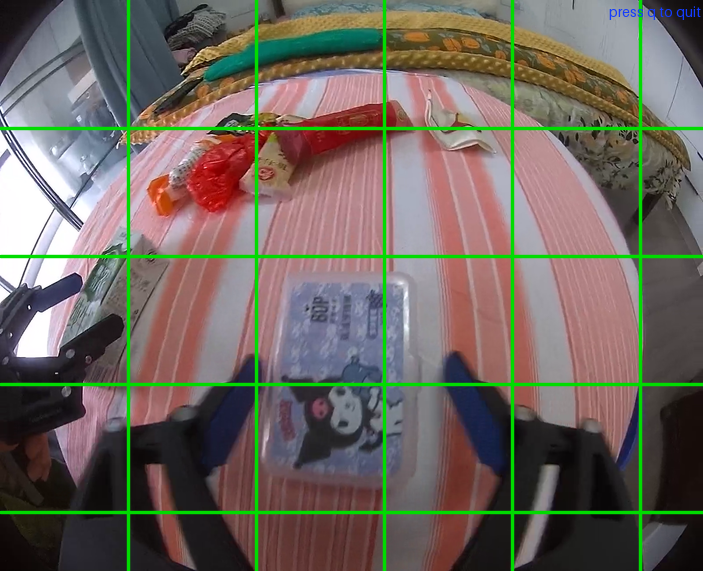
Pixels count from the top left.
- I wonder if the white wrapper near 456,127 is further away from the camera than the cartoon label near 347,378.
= yes
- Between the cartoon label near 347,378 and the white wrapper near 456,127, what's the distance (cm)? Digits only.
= 23.9
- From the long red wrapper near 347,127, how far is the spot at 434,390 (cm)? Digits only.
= 20.3
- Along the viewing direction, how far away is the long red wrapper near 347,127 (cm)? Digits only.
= 19.5
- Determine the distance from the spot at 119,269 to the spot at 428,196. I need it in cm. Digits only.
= 22.6
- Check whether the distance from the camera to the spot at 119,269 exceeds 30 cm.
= no
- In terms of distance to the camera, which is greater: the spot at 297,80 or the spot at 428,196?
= spot at 297,80
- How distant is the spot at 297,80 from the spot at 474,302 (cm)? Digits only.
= 42.1
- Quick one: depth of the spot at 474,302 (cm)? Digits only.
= 14.0
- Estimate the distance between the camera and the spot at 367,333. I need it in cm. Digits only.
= 10.5
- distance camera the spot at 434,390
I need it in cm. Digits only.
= 12.2
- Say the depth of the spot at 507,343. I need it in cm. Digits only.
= 12.7
